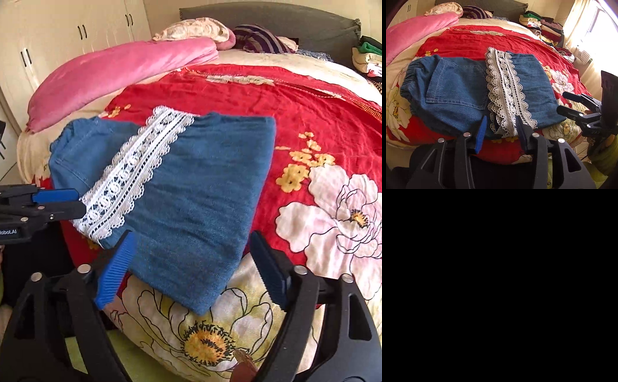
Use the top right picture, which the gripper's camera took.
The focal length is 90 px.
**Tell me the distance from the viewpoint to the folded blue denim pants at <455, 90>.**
12.7 centimetres.

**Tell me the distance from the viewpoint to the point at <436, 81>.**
11.0 centimetres.

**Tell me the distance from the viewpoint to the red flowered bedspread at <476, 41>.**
28.9 centimetres.

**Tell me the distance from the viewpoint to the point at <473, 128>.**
8.5 centimetres.

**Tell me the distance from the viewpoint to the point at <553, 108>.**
18.4 centimetres.

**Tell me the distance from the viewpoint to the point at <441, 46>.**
23.0 centimetres.

